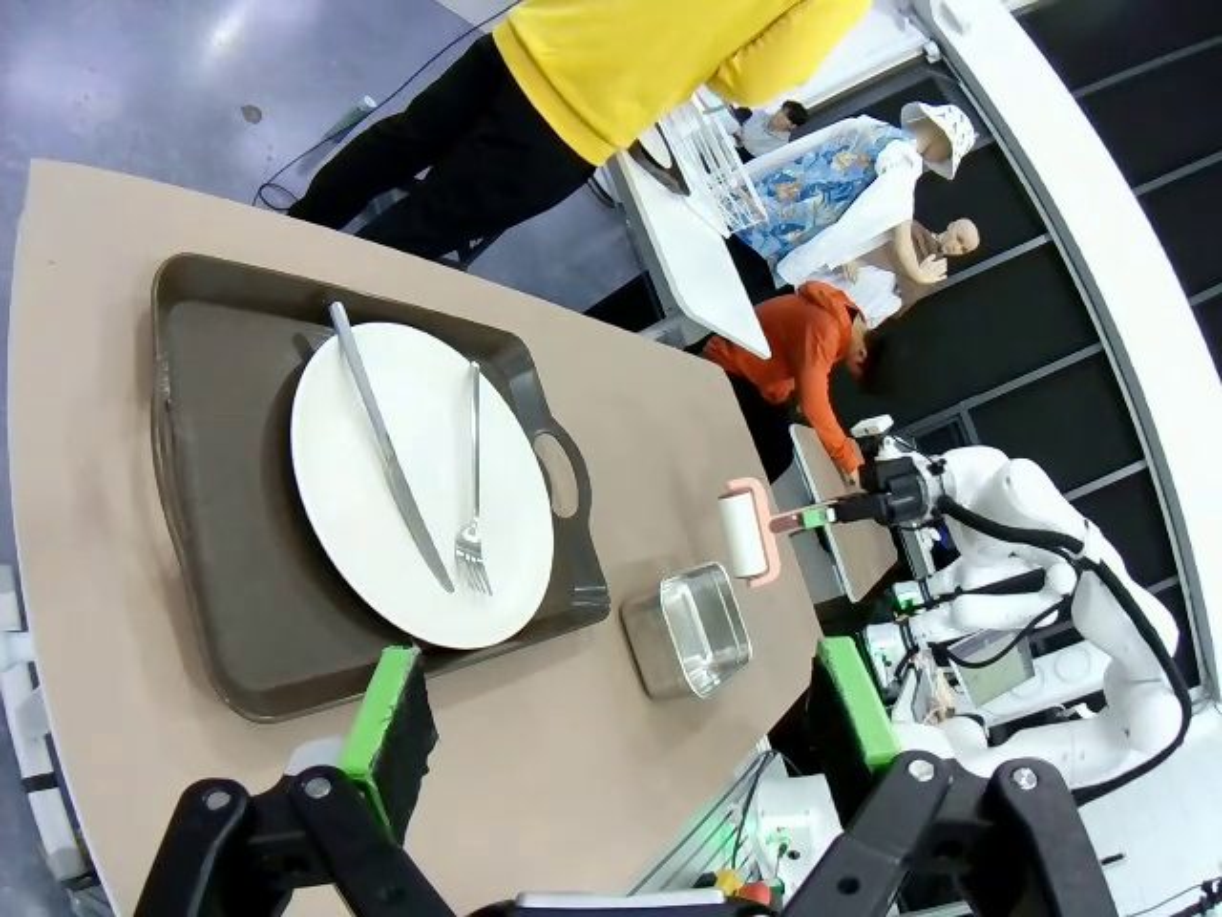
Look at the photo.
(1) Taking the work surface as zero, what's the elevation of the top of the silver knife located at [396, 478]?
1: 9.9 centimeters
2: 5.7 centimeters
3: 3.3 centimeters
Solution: 3
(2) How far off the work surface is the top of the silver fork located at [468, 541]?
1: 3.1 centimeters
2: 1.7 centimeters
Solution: 2
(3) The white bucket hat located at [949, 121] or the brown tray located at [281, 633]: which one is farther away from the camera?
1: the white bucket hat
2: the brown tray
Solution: 1
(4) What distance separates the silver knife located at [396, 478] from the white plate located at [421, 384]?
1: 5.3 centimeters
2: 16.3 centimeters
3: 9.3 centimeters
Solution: 3
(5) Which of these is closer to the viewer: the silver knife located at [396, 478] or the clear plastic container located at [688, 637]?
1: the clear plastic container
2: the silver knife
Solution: 2
